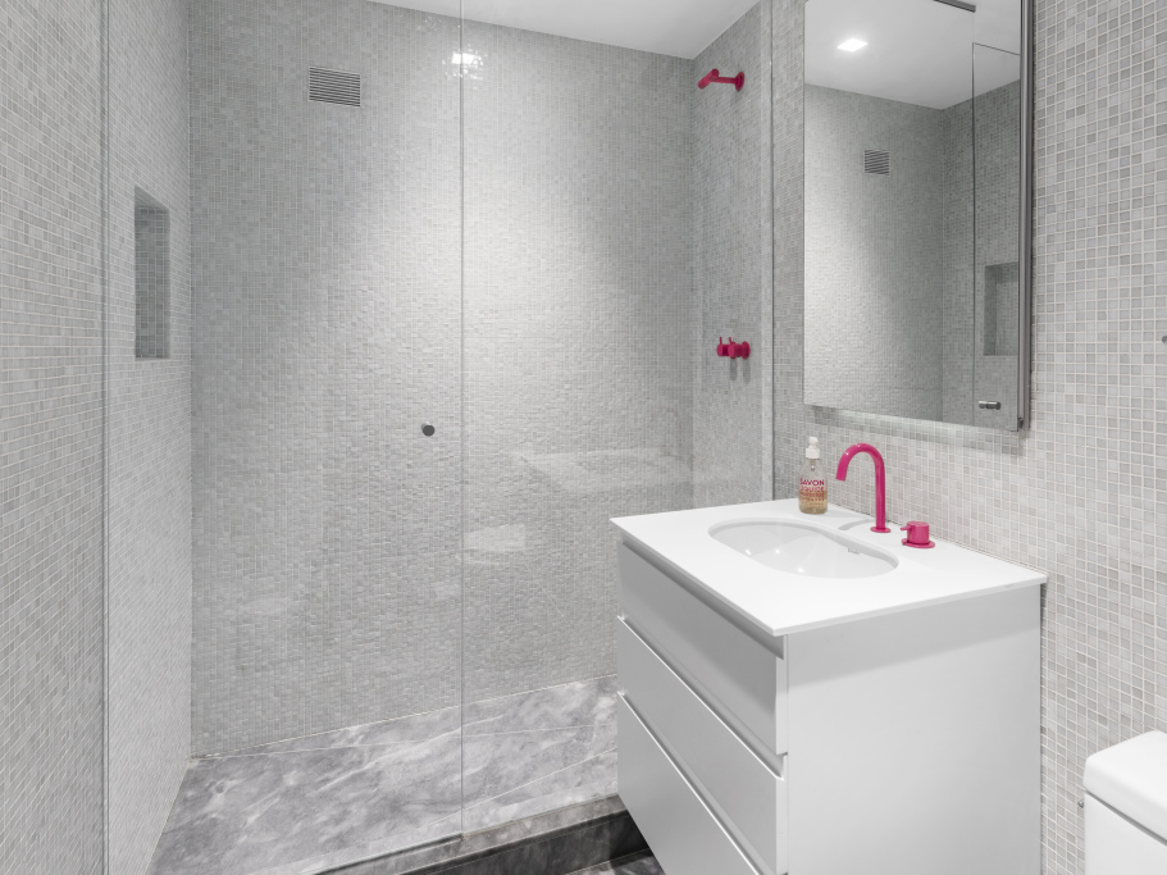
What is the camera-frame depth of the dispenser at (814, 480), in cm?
157.4
